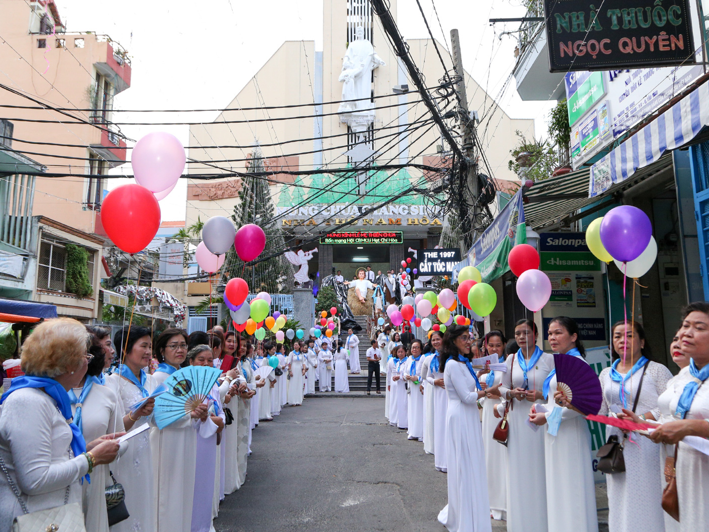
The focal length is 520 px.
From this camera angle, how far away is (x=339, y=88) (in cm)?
3307

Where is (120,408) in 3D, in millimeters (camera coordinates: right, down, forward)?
(-1483, 899, 3328)

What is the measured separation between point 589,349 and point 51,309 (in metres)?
9.61

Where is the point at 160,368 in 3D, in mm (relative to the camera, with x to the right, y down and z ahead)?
(-1638, 861, 4423)

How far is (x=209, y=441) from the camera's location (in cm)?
478

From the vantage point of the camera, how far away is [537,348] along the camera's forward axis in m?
4.81

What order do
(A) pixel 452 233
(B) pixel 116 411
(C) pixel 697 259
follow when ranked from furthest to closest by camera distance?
(A) pixel 452 233 → (C) pixel 697 259 → (B) pixel 116 411

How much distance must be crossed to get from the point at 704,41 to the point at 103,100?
22130mm

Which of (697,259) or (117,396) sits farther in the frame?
(697,259)

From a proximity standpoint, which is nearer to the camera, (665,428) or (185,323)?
(665,428)

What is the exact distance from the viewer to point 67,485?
2361 mm

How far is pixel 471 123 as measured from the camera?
9520 mm

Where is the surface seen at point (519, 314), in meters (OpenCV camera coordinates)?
(3.68, 1.08, 11.66)

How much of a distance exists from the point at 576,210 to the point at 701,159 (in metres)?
3.34

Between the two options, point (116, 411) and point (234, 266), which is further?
point (234, 266)

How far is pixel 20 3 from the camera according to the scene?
63.6 ft

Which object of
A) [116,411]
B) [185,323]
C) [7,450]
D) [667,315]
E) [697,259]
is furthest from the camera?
[185,323]

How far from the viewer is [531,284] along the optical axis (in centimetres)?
500

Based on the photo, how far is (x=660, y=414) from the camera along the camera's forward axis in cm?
330

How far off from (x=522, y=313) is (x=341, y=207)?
17.0 meters

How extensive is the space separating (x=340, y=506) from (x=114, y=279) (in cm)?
1992

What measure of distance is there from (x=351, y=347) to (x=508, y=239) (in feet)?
47.9

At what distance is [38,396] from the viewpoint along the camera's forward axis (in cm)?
232
